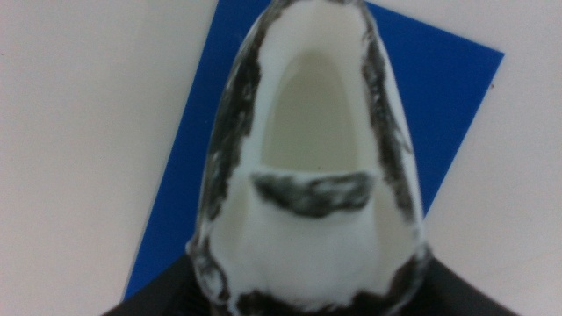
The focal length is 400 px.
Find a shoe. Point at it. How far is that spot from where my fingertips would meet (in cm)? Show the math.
Where the fingertips would meet: pixel (302, 262), depth ≈ 11.9 cm
Shoe: pixel (307, 246), depth ≈ 8.7 cm
Ahead = object depth - fingertip depth = 8.7 - 11.9 = -3.2 cm
Right of the fingertips ≈ -0.1 cm
Down from the fingertips ≈ -1.2 cm
Total distance = √(ahead² + right² + down²) = √((-3.2)² + (-0.1)² + (-1.2)²) = 3.4 cm
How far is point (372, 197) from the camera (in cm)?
10.8
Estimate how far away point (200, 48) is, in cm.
15.9
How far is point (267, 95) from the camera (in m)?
0.133
